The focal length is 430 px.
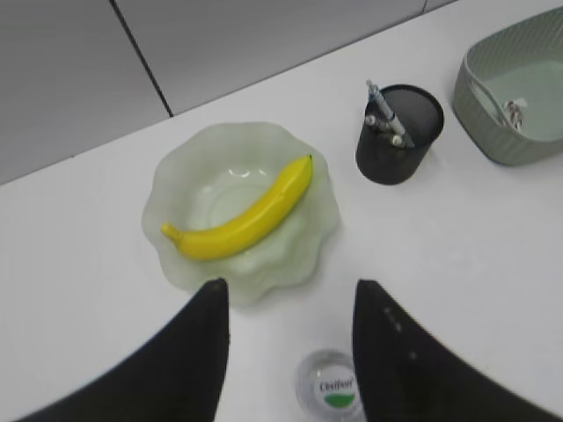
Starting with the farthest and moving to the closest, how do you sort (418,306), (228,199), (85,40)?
(228,199)
(418,306)
(85,40)

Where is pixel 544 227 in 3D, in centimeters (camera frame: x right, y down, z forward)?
(30.1, 3.8, 50.3)

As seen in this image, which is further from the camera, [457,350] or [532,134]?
[532,134]

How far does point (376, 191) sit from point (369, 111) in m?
0.109

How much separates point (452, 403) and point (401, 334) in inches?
0.90

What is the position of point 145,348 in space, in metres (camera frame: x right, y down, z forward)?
(-0.026, 0.029, 0.083)

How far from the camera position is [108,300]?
1.619 ft

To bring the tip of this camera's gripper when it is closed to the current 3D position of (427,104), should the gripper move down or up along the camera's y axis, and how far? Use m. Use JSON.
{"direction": "up", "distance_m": 0.132}

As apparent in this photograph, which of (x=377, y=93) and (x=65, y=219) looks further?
(x=65, y=219)

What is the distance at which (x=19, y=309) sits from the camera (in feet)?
1.621

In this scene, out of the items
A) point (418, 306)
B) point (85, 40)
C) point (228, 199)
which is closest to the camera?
point (85, 40)

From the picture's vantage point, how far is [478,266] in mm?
489

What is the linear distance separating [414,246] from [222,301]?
1.417ft

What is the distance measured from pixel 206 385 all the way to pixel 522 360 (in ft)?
1.530

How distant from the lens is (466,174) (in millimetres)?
530

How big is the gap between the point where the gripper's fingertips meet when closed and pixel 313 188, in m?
0.373

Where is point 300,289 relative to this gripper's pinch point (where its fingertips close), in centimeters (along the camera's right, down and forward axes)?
(1.8, 7.2, 36.8)

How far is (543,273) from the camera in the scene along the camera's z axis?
48.3cm

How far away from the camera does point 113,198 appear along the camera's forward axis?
53.9cm

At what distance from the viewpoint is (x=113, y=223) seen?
1.728ft

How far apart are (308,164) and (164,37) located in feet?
0.662

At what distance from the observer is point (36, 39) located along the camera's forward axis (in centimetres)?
39.5

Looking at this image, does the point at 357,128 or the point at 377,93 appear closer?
the point at 377,93

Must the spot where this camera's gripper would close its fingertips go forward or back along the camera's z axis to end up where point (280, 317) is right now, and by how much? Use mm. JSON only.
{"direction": "forward", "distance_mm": 358}

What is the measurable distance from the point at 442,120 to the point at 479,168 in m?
0.125

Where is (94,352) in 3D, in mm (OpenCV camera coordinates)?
(-203, 171, 473)

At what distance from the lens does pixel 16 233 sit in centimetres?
52.8
